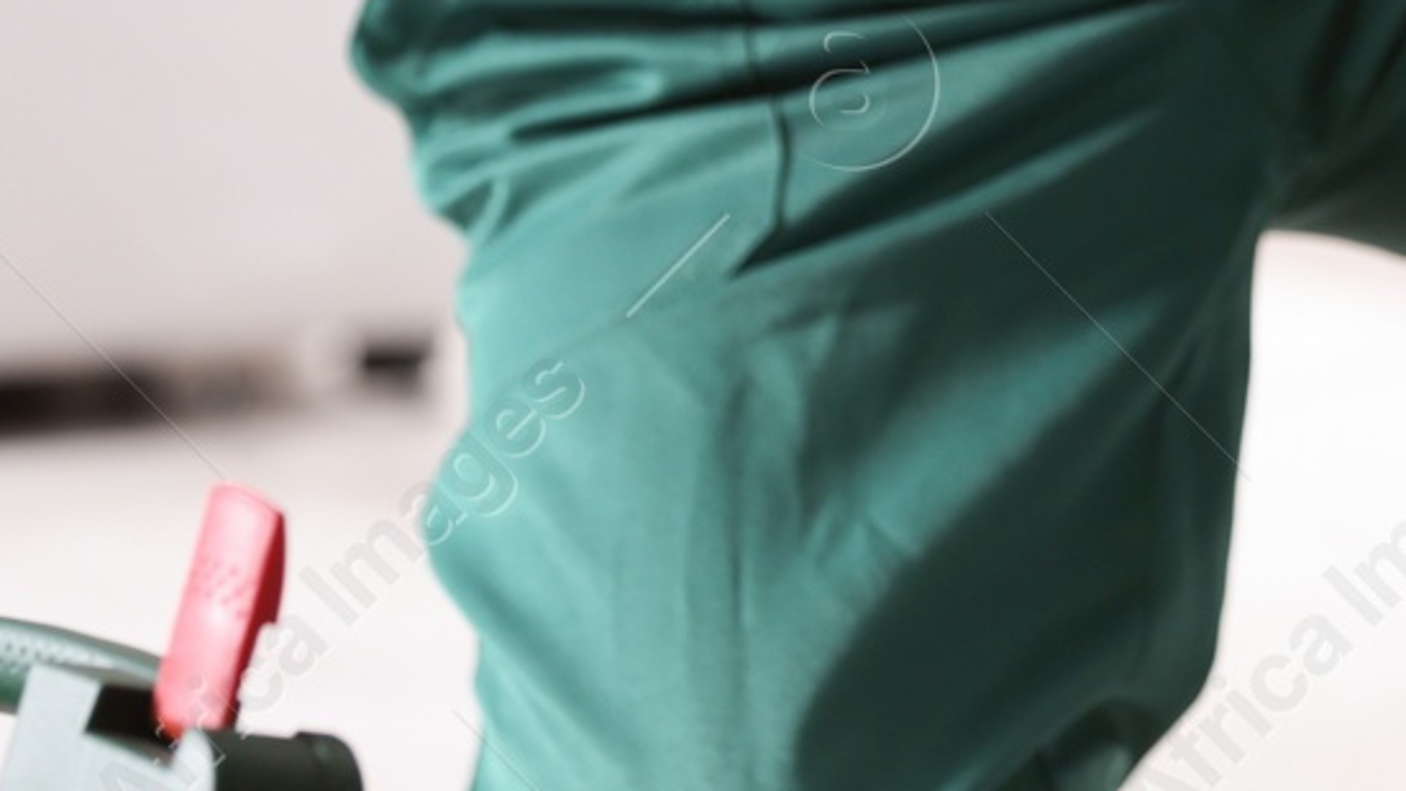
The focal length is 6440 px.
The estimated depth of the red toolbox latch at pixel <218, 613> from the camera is 1.5 metres.
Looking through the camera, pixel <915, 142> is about 2.0 metres away.
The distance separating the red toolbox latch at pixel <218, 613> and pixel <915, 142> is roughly 0.5 metres.
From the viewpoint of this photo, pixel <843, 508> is 2.0 metres away.
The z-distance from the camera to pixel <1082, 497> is 2.0 metres.
